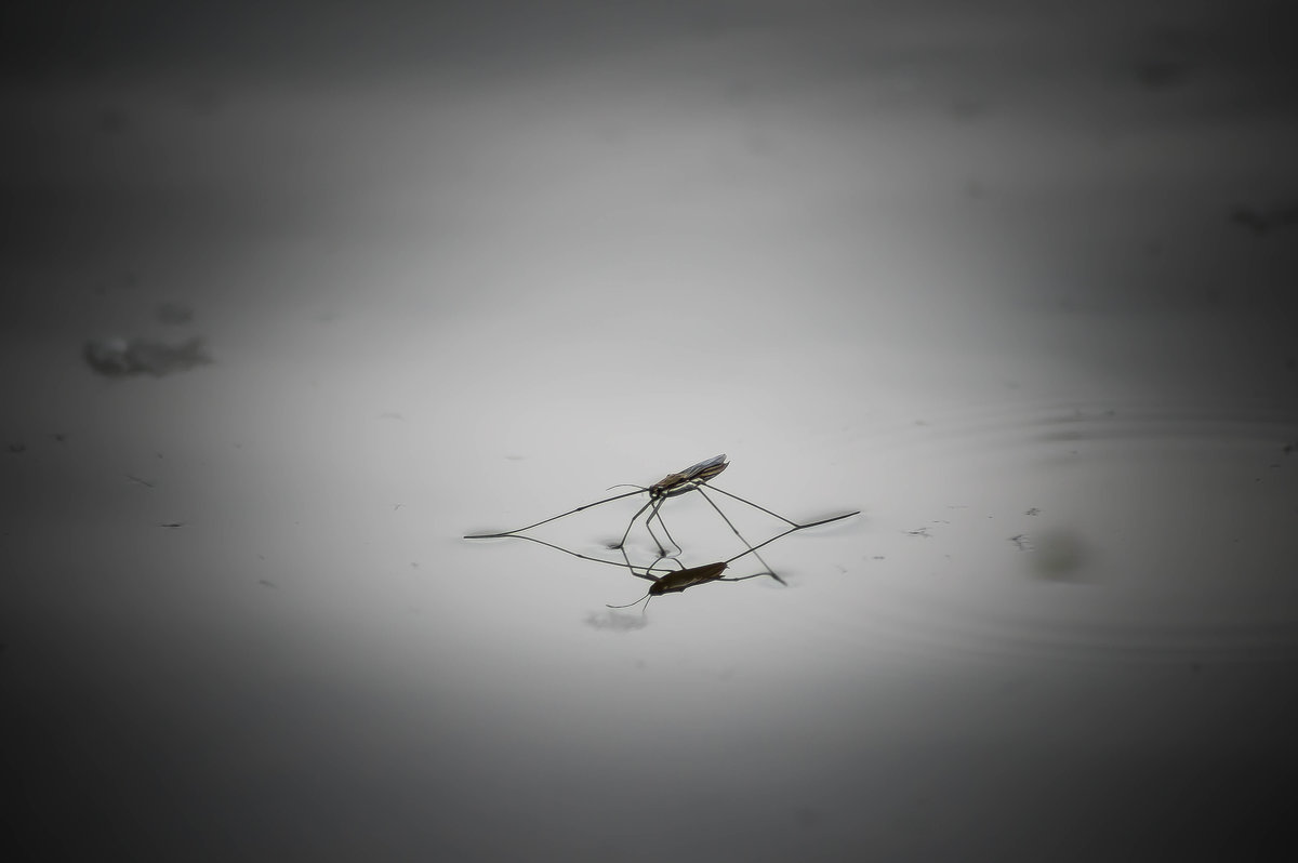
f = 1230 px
Estimate the actual length of the small debris on water at pixel (143, 356).

Roughly 1.6 cm.

Find the distance between the small debris on water at pixel (143, 356) and the camera.

Roughly 15.8 cm.

